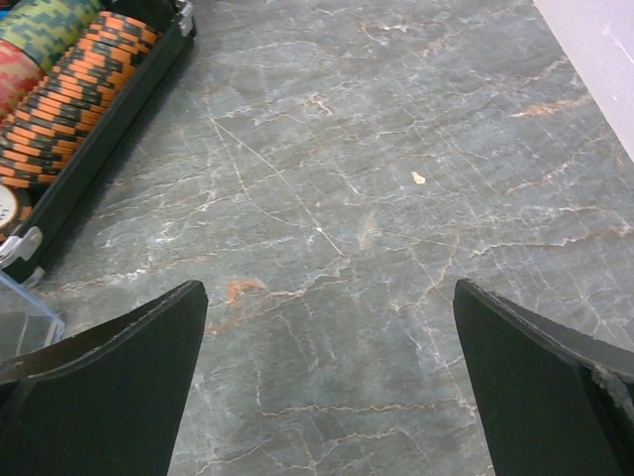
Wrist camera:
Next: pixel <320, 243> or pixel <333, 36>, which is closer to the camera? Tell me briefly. Pixel <320, 243> sits closer.
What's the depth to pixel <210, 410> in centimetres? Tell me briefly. Its depth is about 19.0 centimetres.
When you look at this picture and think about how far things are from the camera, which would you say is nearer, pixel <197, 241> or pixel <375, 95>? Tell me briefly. Pixel <197, 241>.
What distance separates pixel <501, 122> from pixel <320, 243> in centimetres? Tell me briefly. 15.8 centimetres
